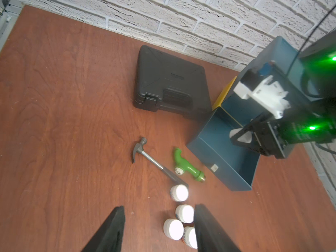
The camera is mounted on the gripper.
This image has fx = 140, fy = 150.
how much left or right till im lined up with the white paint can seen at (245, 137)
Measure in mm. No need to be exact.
191 millimetres to the right
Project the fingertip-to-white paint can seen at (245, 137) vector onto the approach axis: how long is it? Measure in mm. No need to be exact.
about 214 millimetres
